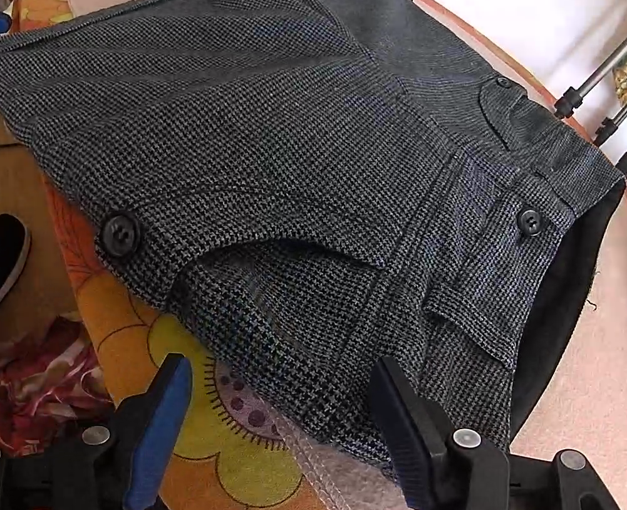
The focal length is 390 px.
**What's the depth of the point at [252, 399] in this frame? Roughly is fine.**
0.13 m from the camera.

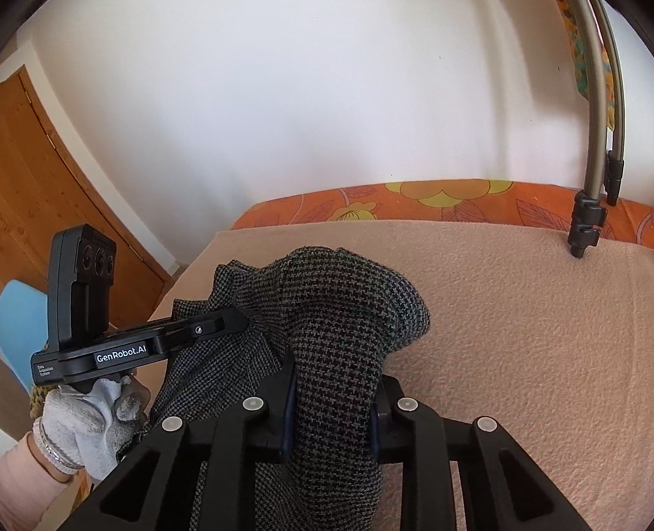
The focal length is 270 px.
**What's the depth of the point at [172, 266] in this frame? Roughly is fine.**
1.50 m from the camera.

